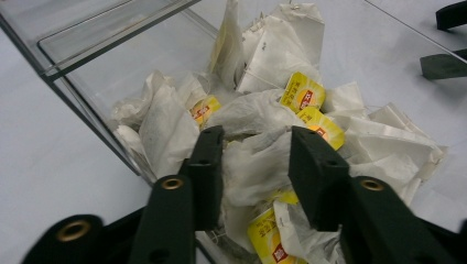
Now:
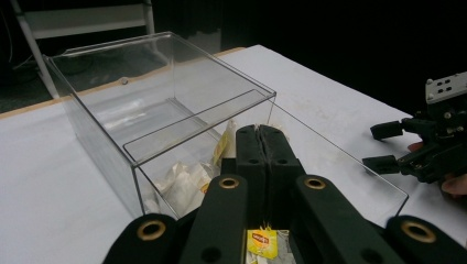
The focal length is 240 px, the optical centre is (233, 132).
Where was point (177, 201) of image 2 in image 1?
[158, 129]
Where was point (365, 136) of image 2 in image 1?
[425, 26]
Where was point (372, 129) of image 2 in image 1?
[439, 13]
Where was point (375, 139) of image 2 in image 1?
[439, 29]
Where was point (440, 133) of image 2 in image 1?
out of view
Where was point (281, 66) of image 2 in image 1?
out of view
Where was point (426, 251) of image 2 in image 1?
on the gripper
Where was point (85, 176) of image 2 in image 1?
[49, 99]
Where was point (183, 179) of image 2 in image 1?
[164, 97]
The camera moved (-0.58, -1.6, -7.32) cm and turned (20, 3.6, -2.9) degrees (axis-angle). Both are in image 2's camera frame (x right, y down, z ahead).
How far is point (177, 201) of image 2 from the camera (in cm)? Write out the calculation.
Match in image 1: (158, 129)
Lens distortion: small
Without the rotation = (158, 129) rotated by (-20, -3.6, 2.9) degrees = (134, 212)
Disparity in x = 134 - 177 = -43 px
Pixels from centre = 134 - 233 = -99 px
Depth = (focal length × move right - pixels from centre × move ahead) / disparity = (240 × (-0.58) - (-99) × (-7.32)) / (-43) = (-139.2 - 724.68) / (-43) = -863.88 / (-43) = 20.1 cm
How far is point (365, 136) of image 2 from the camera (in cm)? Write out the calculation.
Match in image 1: (425, 26)
Lens distortion: small
Without the rotation = (425, 26) rotated by (-20, -3.6, 2.9) degrees = (391, 126)
Disparity in x = 391 - 365 = 26 px
Pixels from centre = 391 - 233 = 158 px
Depth = (focal length × move right - pixels from centre × move ahead) / disparity = (240 × (-0.58) - 158 × (-7.32)) / 26 = (-139.2 - (-1156.56)) / 26 = 1017.36 / 26 = 39.1 cm
